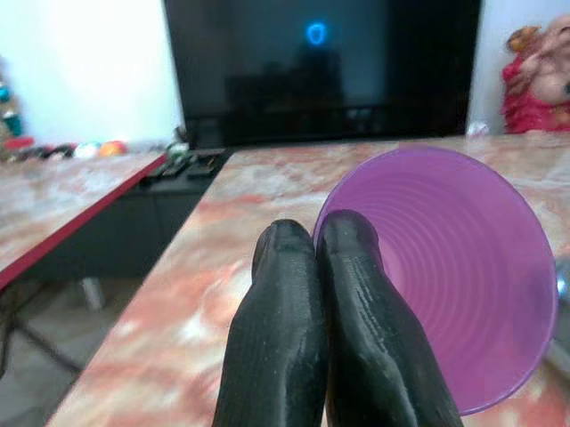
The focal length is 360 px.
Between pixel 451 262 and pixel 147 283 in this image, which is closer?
pixel 451 262

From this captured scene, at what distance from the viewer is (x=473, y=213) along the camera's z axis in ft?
0.417

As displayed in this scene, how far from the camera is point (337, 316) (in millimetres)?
65

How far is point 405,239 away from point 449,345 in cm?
4.2

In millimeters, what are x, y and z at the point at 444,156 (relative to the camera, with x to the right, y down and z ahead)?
(51, -18, 118)

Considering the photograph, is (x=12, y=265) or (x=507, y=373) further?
(x=12, y=265)

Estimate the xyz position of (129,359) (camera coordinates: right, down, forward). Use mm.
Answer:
(-131, 122, 288)

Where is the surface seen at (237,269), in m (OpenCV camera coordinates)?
(-0.060, 0.066, 0.407)

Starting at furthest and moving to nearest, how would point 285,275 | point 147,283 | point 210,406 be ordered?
point 147,283 > point 210,406 > point 285,275

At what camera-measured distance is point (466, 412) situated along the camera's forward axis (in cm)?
9.7

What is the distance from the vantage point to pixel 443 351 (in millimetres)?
122

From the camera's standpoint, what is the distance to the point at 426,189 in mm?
130

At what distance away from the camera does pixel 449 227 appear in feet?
0.439

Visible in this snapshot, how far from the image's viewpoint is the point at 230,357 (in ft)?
0.202

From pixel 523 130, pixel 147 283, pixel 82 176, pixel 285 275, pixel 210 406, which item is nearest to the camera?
pixel 285 275

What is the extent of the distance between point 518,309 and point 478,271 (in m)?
0.018

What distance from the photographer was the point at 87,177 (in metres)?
0.782

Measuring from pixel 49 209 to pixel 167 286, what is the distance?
36.5cm

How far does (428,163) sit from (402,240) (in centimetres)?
3.6

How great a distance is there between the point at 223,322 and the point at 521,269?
0.856 ft

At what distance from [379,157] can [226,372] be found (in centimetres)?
8.2

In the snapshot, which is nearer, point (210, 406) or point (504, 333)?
point (504, 333)

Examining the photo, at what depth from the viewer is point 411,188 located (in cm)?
13.0
